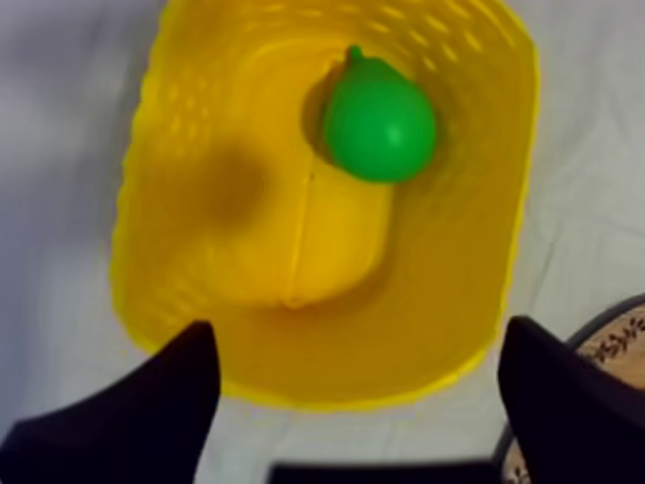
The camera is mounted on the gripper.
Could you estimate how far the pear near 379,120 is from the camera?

Estimated at 26.3 cm.

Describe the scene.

A yellow basket sits on a whitish surface with a shiny green pear-shaped object inside it. Dark gripper fingers show at the lower left and lower right. Part of a round item with a dark rim and a leafy pattern is visible at the lower right.

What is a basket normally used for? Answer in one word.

Storage

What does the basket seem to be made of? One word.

Plastic

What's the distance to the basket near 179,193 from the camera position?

It's 27.2 cm away.

